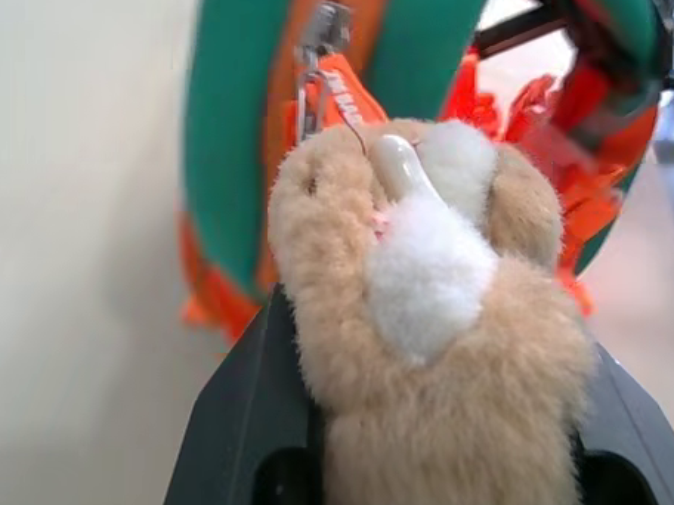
(1) Where in the image do you see the tan plush hamster charm, and how far from the camera (in mm)?
Solution: (430,309), 61 millimeters
(2) Pixel (240,352) from pixel (534,306), distance? [mm]
Solution: 34
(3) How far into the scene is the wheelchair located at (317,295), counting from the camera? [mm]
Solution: Not in this picture.
